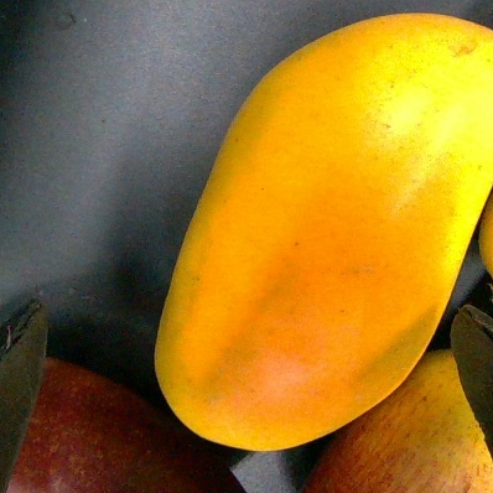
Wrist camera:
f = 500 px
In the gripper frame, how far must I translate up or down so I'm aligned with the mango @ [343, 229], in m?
0.020 metres up
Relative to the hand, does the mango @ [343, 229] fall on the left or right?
right
